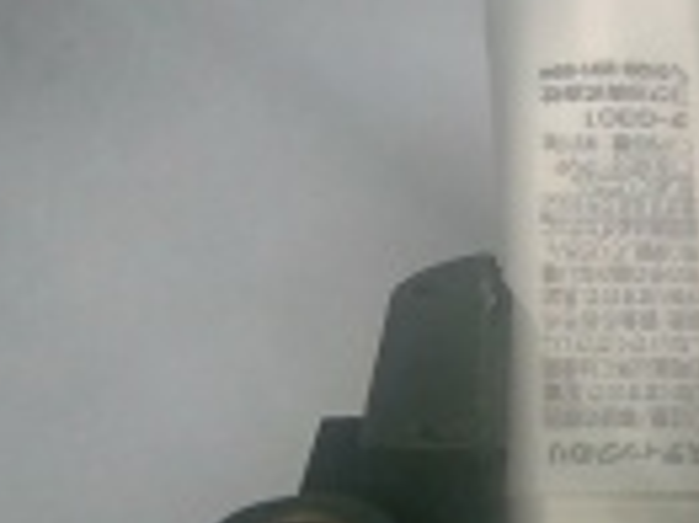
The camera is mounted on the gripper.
Input: Does the camera see the spot at pixel [386, 146] from a shorter distance than the spot at pixel [696, 56]?
a. No b. Yes
Output: a.
Input: What's the range from the camera to the white printed tube at [605, 130]?
a. 2.5 cm b. 9.0 cm c. 4.8 cm
Output: b.
Input: How far away does the spot at pixel [674, 162] sit from the point where this was shot?
a. 3.2 cm b. 5.3 cm c. 14.7 cm d. 8.8 cm
Output: d.
Input: Which is at a greater distance from the camera, the spot at pixel [178, 413] or the spot at pixel [509, 312]?
a. the spot at pixel [509, 312] b. the spot at pixel [178, 413]
Output: b.
Input: Estimate the distance between the camera and the spot at pixel [605, 2].
a. 9.5 cm b. 21.3 cm c. 14.2 cm
Output: a.
